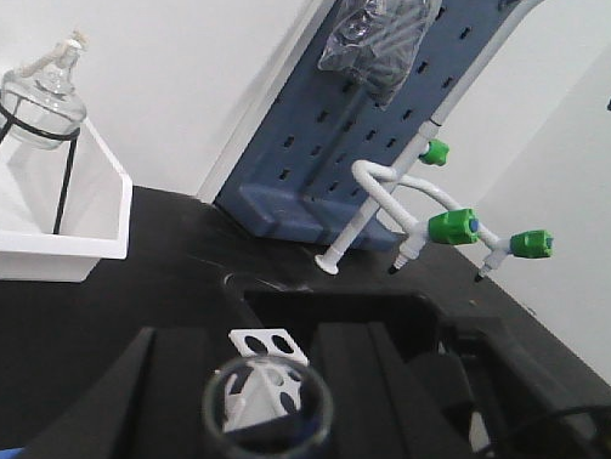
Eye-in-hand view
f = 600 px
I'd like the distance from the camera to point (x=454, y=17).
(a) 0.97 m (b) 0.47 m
a
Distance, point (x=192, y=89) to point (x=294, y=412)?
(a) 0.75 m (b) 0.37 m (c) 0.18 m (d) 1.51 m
a
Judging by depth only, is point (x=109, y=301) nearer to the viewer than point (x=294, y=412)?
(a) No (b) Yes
a
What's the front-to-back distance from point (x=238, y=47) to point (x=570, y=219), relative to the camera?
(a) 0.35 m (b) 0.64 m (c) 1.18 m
b
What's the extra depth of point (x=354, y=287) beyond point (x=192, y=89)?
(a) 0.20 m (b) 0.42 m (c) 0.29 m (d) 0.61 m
a
